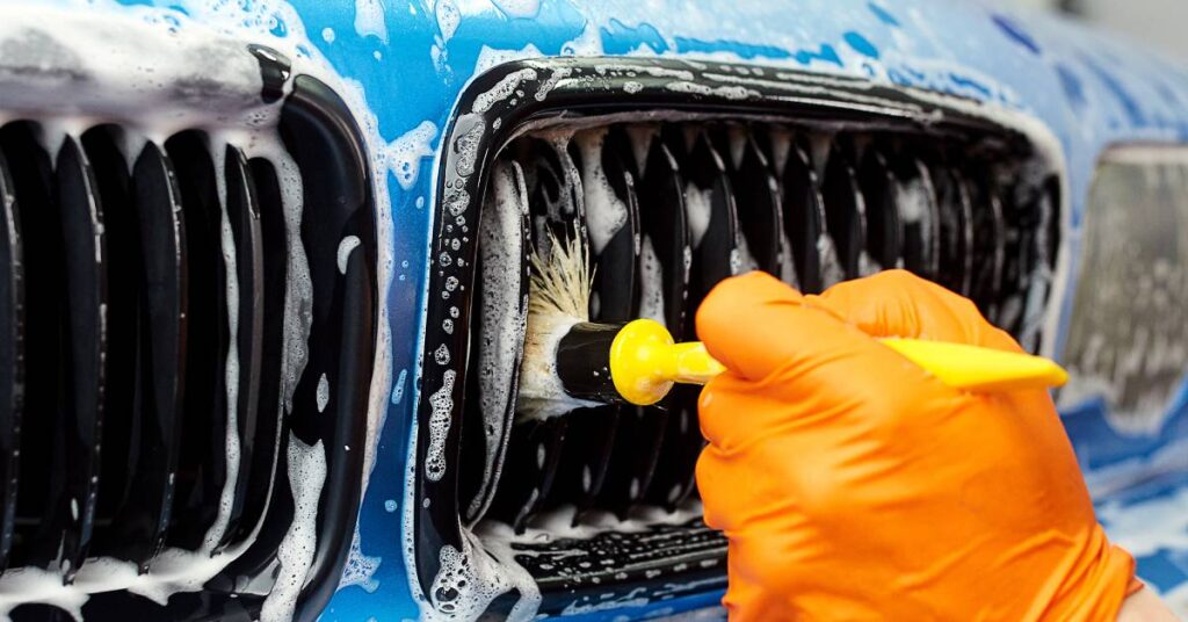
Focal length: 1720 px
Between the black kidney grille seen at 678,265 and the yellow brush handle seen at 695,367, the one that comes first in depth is the yellow brush handle.
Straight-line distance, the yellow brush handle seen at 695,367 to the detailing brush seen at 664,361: 0.8 inches.
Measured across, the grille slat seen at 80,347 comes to 0.5 inches.
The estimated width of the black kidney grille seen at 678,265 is 10.3 inches.
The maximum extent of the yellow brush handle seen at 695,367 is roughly 6.5 inches.
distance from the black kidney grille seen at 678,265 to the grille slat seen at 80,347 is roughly 10.1 inches
